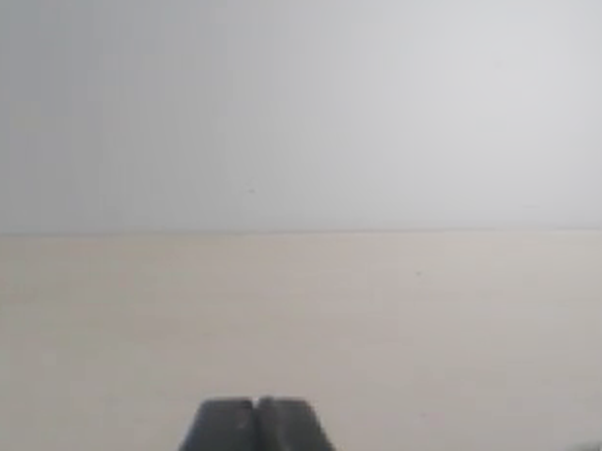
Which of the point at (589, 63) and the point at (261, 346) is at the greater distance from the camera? point at (589, 63)
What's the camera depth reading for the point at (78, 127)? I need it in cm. 69.1
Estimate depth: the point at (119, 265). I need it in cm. 68.0
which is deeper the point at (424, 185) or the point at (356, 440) point at (424, 185)
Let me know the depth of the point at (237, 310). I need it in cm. 61.8
